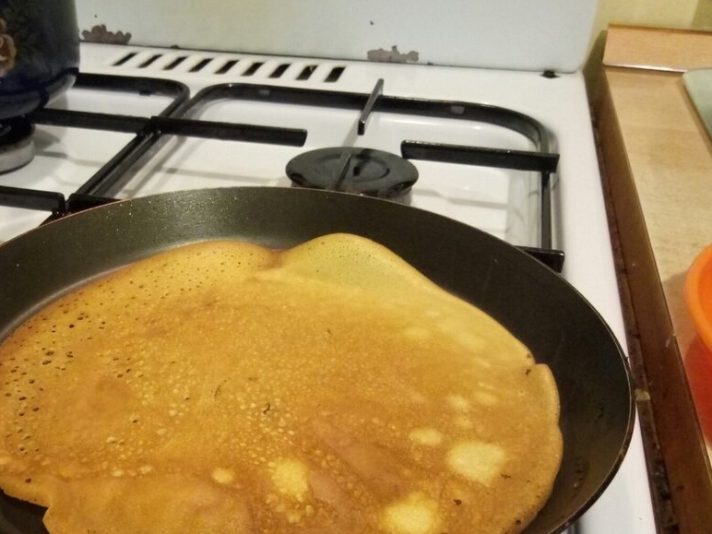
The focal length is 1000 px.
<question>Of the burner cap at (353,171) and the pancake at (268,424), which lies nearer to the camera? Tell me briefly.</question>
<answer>Should be the pancake.</answer>
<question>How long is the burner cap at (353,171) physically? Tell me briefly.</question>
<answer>Roughly 2.6 in.</answer>
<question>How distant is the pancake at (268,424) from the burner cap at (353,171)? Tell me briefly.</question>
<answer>Roughly 7.5 in in a straight line.</answer>
